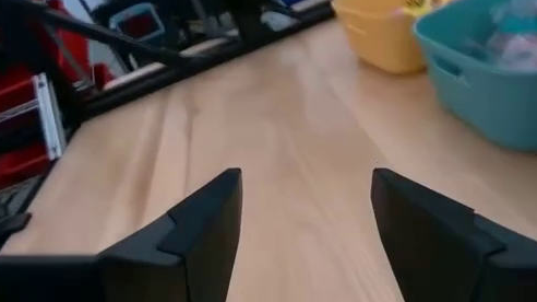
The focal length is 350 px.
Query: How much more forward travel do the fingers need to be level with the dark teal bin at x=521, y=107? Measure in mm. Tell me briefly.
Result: 120 millimetres forward.
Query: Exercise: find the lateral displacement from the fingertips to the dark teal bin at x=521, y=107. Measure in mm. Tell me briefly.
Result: 150 millimetres to the right, roughly.
